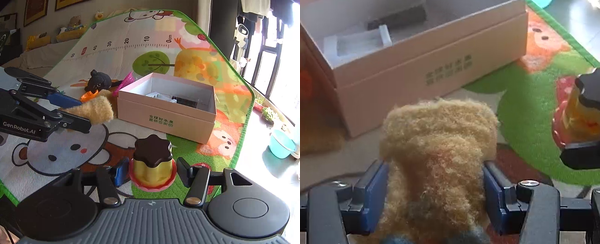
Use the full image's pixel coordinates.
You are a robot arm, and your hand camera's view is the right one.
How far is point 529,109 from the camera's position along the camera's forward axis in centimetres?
28.7

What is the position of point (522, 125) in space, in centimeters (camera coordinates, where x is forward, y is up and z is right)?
(27.4, -0.4, 5.9)

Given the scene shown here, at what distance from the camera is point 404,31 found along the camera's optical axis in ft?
1.293

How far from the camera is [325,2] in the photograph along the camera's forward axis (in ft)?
1.233

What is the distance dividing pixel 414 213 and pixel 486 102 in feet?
0.609

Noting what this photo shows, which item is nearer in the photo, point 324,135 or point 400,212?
point 400,212

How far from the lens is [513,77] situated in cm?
32.1

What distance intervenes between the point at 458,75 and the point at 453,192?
18.6 centimetres

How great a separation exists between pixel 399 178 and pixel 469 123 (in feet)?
0.123

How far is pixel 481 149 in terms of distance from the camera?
0.141 meters

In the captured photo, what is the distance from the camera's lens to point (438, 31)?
26.5cm

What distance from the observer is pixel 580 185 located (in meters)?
0.224

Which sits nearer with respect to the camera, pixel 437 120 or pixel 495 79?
pixel 437 120

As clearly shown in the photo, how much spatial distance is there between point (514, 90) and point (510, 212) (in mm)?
218

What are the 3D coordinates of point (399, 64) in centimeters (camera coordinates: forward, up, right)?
(25.9, 4.4, -3.9)

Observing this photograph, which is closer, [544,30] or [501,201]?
[501,201]

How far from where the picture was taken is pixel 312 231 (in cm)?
7.4
